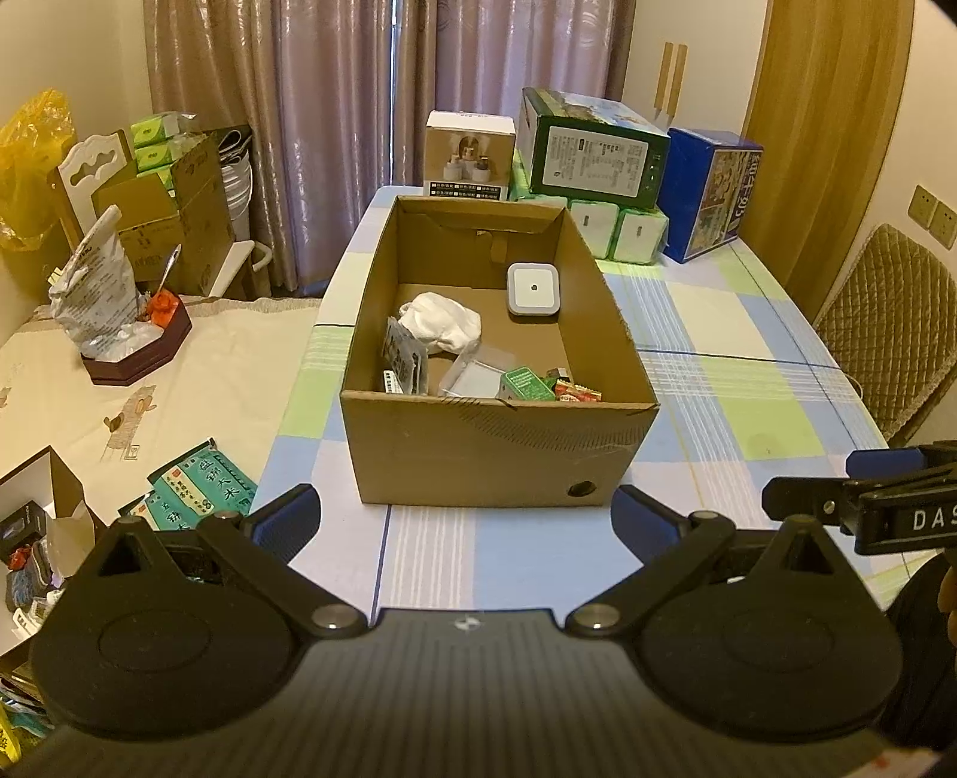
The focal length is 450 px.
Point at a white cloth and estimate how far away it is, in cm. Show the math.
Position in the image: (436, 319)
Edges: (417, 296), (467, 346)
Size in the image = √((467 − 417)² + (346 − 296)²) = 71 px
Actual size ≈ 7.9 cm
Distance from the camera = focal length × actual size ÷ size in the image = 450 × 7.9 ÷ 71 = 50.1 cm
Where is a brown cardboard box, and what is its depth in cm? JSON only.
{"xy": [420, 449], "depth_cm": 30.6}
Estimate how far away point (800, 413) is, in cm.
47.4
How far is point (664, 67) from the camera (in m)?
0.959
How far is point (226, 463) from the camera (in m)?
0.663
